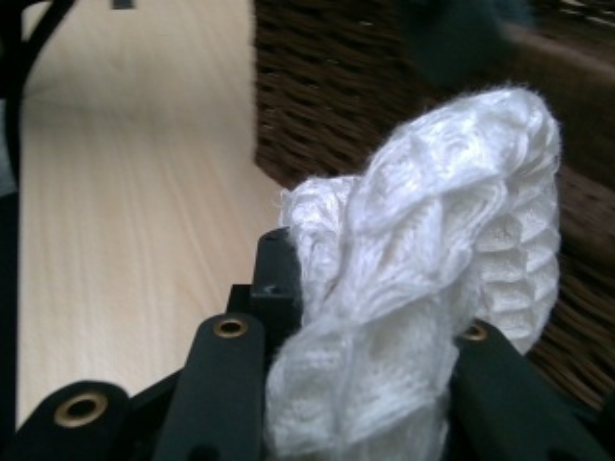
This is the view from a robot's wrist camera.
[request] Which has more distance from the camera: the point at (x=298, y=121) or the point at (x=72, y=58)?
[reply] The point at (x=72, y=58).
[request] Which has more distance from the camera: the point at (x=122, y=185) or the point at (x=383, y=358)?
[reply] The point at (x=122, y=185).
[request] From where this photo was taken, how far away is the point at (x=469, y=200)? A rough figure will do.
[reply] 3in.
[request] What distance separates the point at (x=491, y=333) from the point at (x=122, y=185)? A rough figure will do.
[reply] 8in.
